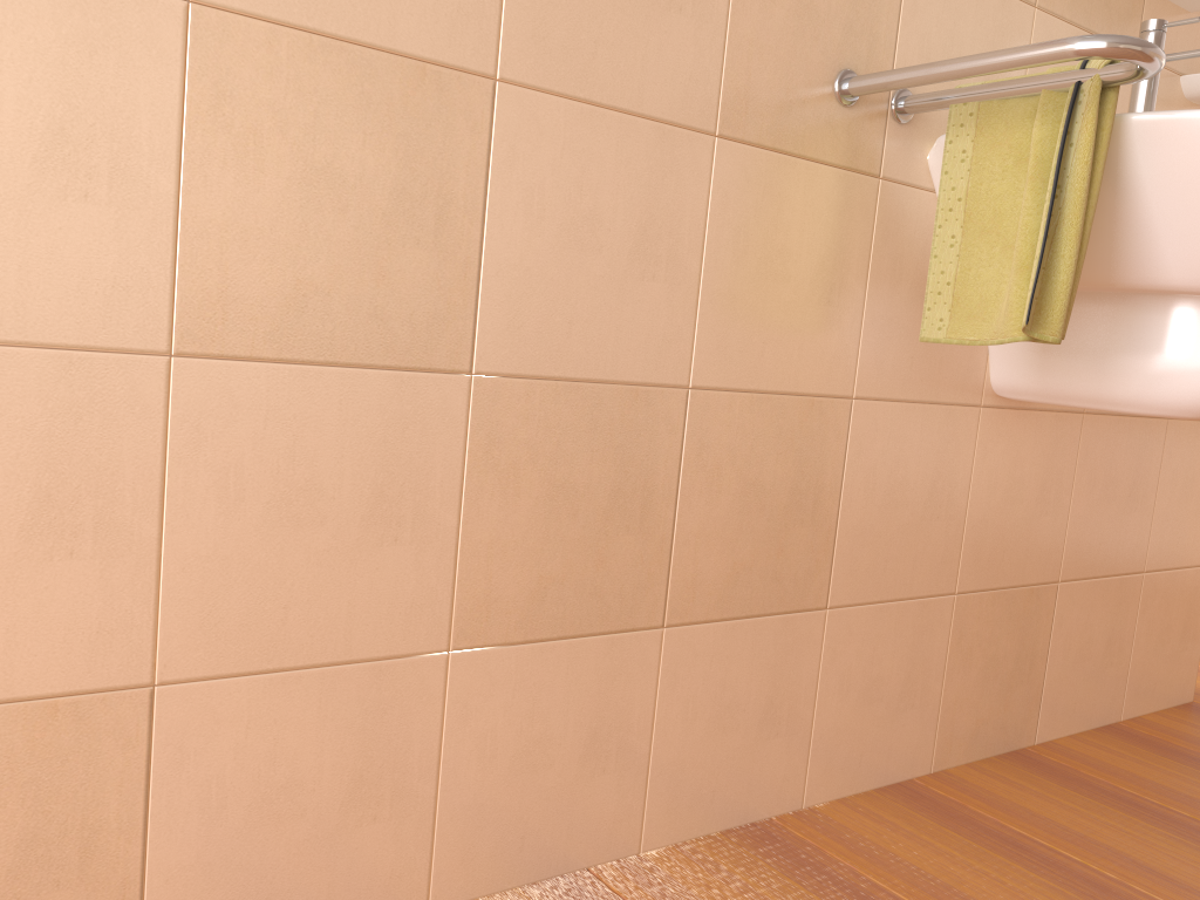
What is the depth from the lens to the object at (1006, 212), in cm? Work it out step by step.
Edge pixels: (1033, 95), (992, 345)
True span across the line of sight ≈ 27.8 cm
Apparent span = √((1033 − 992)² + (345 − 95)²) = 253 px
Focal length ≈ 1040 px
Distance = focal length × true span / apparent span = 1040 × 27.8 / 253 = 114.3 cm
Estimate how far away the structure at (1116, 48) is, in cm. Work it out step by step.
Edge pixels: (840, 100), (1163, 52)
True span across the line of sight ≈ 34.5 cm
Apparent span = √((1163 − 840)² + (100 − 52)²) = 327 px
Distance = focal length × true span / apparent span = 1040 × 34.5 / 327 = 109.7 cm
